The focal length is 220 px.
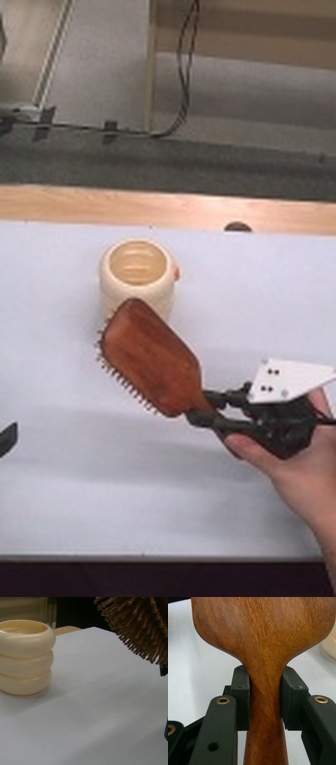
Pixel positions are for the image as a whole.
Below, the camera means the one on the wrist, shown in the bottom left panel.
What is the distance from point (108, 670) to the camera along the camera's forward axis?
18.48 inches

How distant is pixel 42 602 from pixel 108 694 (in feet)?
5.62

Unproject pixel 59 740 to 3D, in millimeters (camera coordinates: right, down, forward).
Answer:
(-31, 75, 268)

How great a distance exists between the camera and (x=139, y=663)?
0.52 meters

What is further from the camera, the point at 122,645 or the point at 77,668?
the point at 122,645

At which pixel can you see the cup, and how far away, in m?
(22, 657), 0.301 m

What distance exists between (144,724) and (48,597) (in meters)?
1.79

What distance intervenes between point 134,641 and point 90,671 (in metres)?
0.23

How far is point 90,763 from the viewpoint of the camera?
24.7 cm

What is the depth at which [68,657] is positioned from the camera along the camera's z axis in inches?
19.69

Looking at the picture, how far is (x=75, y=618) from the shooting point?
153.4 cm

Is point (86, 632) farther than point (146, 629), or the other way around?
point (86, 632)

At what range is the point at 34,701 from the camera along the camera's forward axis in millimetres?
330

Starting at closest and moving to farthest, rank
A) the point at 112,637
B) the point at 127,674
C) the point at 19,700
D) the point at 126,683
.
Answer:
1. the point at 19,700
2. the point at 126,683
3. the point at 127,674
4. the point at 112,637

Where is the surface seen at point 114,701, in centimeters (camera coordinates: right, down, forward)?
(4.8, 3.4, 36.8)

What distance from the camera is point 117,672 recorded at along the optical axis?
0.47 m

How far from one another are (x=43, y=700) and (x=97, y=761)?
0.13 meters

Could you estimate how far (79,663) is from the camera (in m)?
0.48
